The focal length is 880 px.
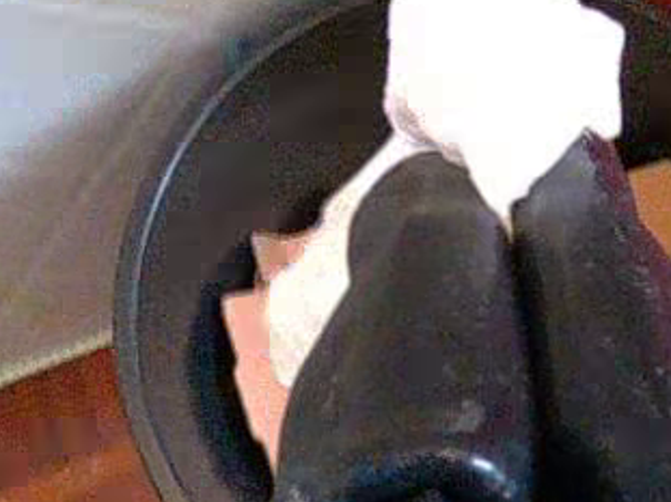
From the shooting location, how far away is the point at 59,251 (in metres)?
0.500

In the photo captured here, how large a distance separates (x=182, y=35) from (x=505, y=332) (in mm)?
341

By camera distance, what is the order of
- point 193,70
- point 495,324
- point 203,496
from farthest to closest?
point 193,70 > point 203,496 > point 495,324

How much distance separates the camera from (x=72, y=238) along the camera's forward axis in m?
0.493

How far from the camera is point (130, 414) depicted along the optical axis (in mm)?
329

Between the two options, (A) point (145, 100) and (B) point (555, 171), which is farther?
(A) point (145, 100)

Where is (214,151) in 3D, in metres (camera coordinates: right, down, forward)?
(-0.049, -0.041, 0.380)

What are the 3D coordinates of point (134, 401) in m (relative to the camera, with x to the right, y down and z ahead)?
(-0.071, 0.055, 0.330)

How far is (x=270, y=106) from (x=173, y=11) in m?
0.056

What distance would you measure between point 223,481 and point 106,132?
167 millimetres

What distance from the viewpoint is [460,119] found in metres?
0.079

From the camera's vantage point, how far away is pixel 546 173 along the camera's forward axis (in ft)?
0.251

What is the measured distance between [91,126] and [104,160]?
0.100 feet

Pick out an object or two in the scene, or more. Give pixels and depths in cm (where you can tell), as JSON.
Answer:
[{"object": "crumpled white tissue", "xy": [499, 46]}, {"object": "black bin", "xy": [175, 207], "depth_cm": 36.9}]

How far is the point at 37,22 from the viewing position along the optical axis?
34.5 centimetres

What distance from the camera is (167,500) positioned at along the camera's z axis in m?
0.316

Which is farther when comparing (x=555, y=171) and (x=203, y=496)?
(x=203, y=496)

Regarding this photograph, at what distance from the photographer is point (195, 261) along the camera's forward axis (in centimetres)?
39.1
